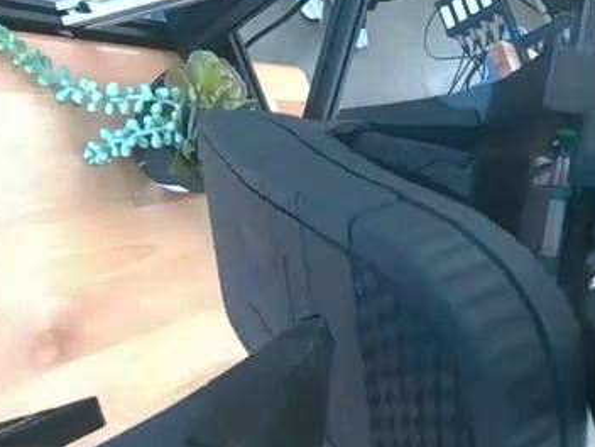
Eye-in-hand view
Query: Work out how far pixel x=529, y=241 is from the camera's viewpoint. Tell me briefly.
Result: Maybe 163 millimetres.
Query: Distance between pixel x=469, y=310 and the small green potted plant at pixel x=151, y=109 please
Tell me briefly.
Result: Around 381 millimetres, point to point.
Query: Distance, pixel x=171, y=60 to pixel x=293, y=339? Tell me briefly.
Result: 501 millimetres or so.
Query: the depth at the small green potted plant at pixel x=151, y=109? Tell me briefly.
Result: About 434 millimetres from the camera.
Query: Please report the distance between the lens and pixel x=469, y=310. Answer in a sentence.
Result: It's 92 millimetres away.
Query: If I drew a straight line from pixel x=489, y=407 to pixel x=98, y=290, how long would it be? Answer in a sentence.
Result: The distance is about 366 millimetres.
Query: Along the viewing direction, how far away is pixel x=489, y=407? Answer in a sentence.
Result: It's roughly 91 millimetres from the lens.
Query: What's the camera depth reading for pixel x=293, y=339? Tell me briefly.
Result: 89 millimetres.
